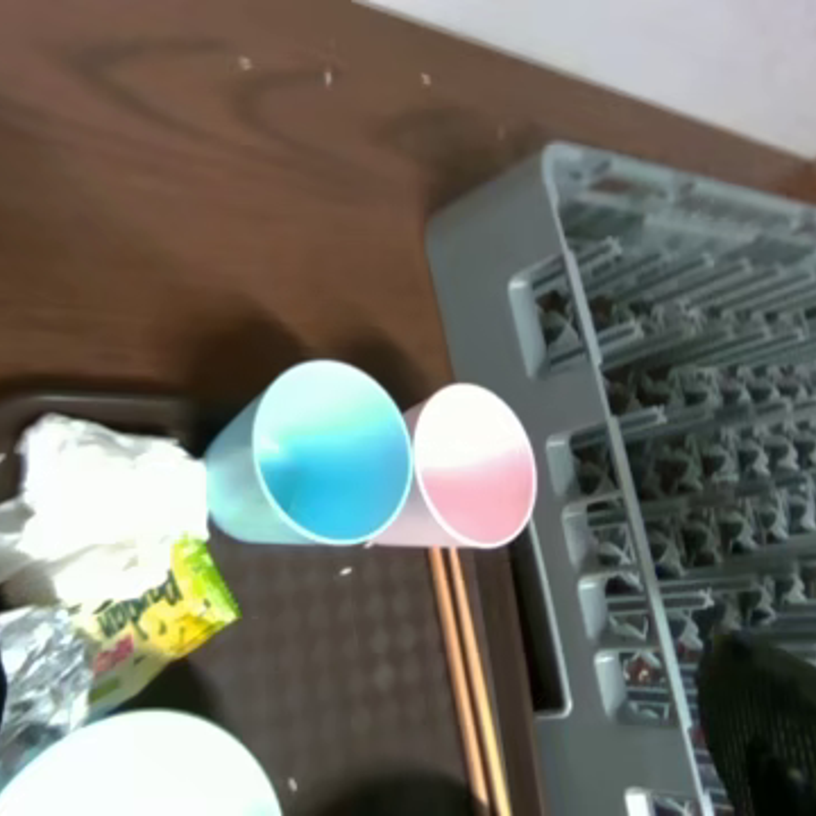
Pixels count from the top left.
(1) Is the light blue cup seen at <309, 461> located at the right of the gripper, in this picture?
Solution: No.
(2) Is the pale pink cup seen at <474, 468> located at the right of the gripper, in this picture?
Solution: Yes.
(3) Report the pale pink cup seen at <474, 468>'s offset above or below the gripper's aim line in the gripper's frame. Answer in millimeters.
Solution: Move 118 millimeters down.
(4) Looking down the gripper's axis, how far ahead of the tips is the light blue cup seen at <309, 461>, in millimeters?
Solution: Around 236 millimeters forward.
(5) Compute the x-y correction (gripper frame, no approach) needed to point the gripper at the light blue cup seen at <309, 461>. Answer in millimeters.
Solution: Go 23 millimeters left and 106 millimeters down.
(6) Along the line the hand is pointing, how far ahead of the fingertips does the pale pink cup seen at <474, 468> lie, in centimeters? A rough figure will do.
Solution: I'd say 25 centimeters.
